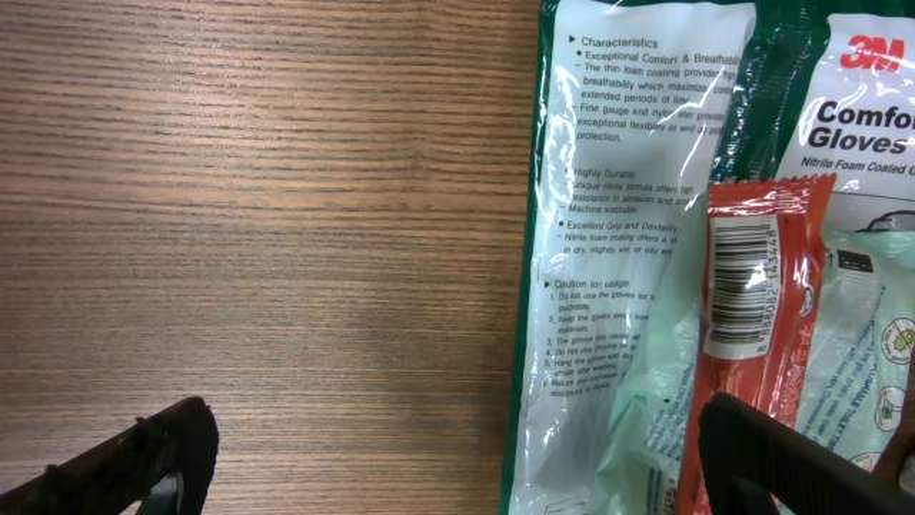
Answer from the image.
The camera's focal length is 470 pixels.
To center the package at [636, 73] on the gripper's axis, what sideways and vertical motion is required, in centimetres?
It's 4.8 centimetres right and 6.2 centimetres up.
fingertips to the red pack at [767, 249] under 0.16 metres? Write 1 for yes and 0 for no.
1
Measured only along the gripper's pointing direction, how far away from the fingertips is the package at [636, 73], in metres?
About 0.063 metres along the axis.
